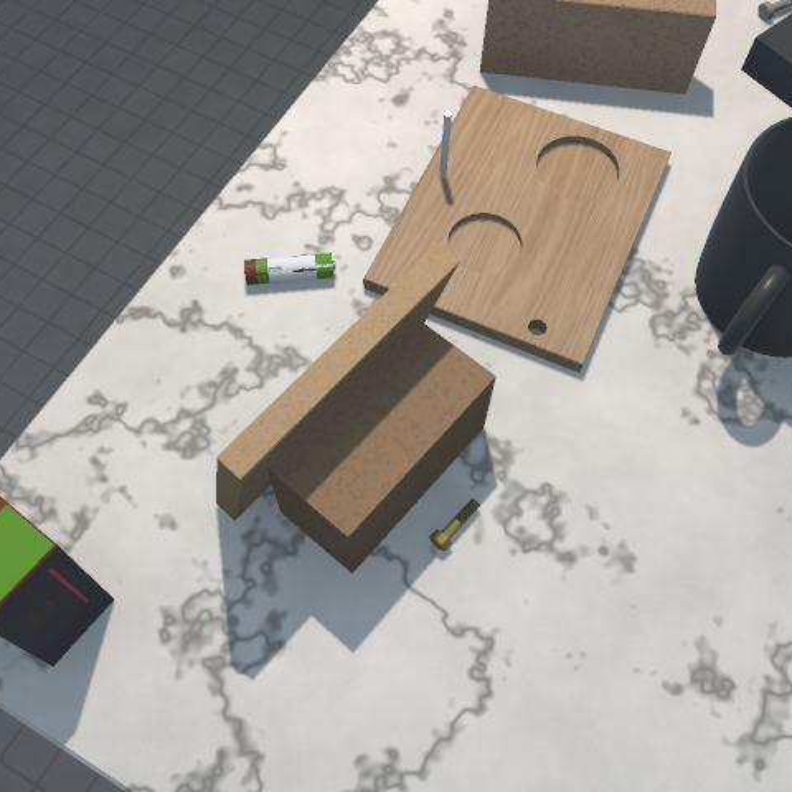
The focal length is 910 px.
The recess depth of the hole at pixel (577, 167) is 0.6 centimeters.
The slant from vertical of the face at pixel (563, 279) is 90 deg.
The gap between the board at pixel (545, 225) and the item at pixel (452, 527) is 9.4 centimeters.
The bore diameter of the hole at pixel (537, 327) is 1.0 centimeters.
